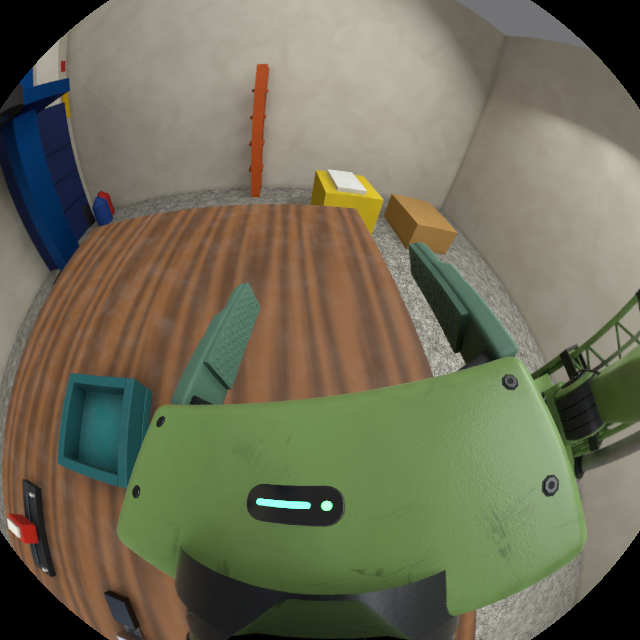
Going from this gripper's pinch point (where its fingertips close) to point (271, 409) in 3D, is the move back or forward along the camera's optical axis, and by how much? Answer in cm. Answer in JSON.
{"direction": "back", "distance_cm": 9.3}

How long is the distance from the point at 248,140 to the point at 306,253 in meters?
2.47

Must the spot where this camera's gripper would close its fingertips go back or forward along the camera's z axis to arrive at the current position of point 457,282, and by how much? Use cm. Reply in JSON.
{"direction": "back", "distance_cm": 5.8}

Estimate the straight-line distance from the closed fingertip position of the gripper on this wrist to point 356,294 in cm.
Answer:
29.1

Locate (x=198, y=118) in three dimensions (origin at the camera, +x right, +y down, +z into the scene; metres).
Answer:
(-1.301, -2.157, 1.551)

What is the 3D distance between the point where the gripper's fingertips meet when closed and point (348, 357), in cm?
22.3

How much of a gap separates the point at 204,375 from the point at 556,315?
2.66 m

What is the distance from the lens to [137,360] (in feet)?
0.92

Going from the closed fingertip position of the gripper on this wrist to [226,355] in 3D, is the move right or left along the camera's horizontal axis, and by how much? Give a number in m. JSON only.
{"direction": "left", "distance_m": 0.053}

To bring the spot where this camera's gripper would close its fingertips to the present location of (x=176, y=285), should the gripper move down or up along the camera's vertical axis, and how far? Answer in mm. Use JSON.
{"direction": "up", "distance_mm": 38}

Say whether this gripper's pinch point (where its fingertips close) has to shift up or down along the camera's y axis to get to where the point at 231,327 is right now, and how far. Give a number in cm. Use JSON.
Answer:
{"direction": "down", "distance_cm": 3.1}

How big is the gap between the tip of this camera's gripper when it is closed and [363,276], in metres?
0.33

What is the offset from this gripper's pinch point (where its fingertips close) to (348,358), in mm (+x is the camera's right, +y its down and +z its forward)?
(38, 86, 202)

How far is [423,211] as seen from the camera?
2.03 m

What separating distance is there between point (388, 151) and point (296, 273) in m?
2.82

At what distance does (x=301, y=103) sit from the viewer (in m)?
1.67

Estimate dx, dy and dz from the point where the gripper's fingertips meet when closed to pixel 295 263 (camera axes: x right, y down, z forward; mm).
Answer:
(-55, -86, 310)

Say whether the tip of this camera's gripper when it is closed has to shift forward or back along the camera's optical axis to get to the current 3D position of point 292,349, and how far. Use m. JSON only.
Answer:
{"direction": "forward", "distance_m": 0.197}

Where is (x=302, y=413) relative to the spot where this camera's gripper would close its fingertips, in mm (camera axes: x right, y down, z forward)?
(-9, 48, -96)

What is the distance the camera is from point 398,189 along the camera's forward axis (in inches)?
106.16
